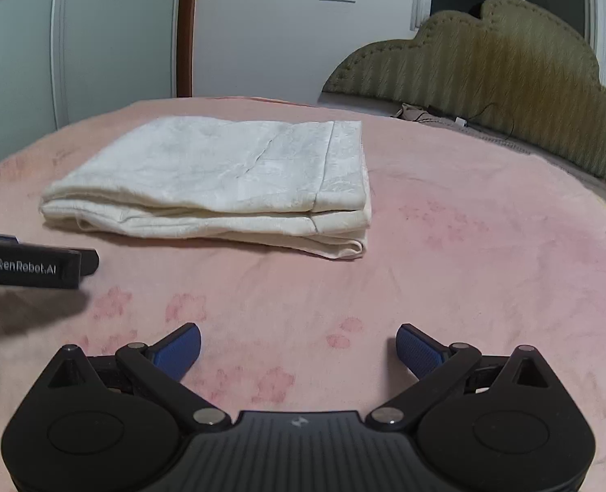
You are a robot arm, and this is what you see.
<question>Of point 346,426 and point 507,104, which one is farther from the camera? Tell me briefly.</question>
<answer>point 507,104</answer>
<question>How far away from the viewer does point 119,249 sit in cm? Answer in a sentence.</question>
<answer>The depth is 19.4 cm.</answer>
<question>Estimate depth: point 366,45. Measure in cm. Answer in a sentence.</question>
<answer>It's roughly 116.6 cm from the lens.</answer>
<question>Point 85,128 — depth in cm? Tell me briefly.</question>
<answer>47.1 cm from the camera.</answer>
